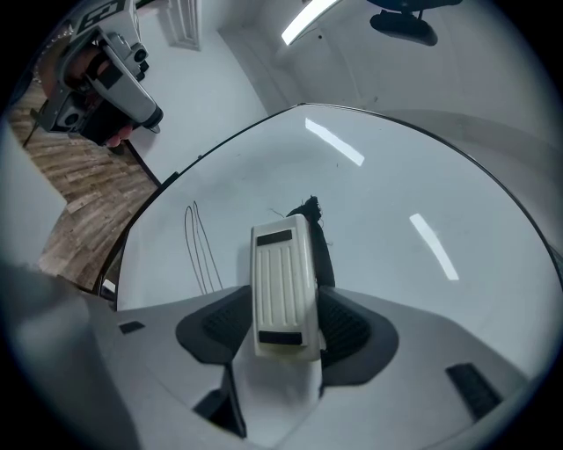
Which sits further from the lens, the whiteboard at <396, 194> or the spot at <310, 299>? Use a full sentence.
Measured from the camera, the farther of the spot at <310, 299> and the whiteboard at <396, 194> is the whiteboard at <396, 194>.
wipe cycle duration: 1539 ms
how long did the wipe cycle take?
The wipe cycle took 1539 ms.
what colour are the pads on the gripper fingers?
black
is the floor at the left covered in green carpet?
no, it's brown wood-look flooring
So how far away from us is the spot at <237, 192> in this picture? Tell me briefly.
The depth of the spot at <237, 192> is 8.5 inches.
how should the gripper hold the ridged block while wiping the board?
Grip it firmly by its sides and keep its wiping face flat against the board.
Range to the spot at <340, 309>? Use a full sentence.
The camera sees the spot at <340, 309> at a depth of 2.5 inches.
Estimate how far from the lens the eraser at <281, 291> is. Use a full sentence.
From the viewpoint of this photo, the eraser at <281, 291> is 3.5 inches away.
